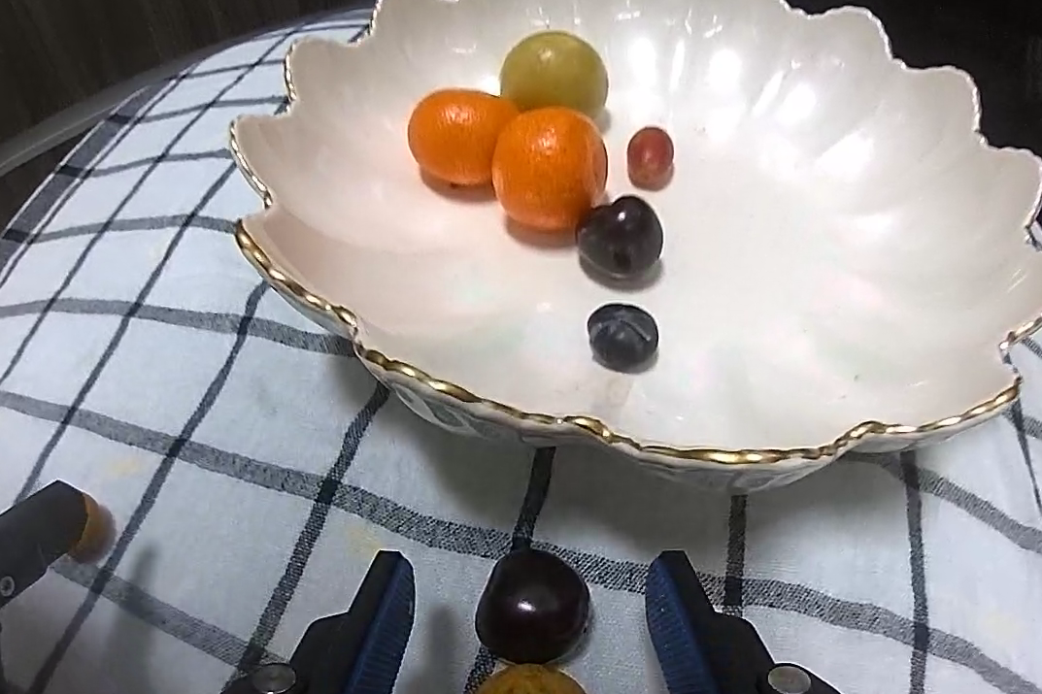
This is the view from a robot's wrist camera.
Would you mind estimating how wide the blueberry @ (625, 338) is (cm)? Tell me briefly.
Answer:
I'd put it at 2.0 cm.
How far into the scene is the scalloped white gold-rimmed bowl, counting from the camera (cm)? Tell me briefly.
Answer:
The depth is 19.4 cm.
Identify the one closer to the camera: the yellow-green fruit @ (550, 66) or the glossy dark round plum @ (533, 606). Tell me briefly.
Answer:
The glossy dark round plum is nearer the lens.
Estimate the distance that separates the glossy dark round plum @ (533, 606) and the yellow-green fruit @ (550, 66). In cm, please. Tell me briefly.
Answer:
20.5 cm or so.
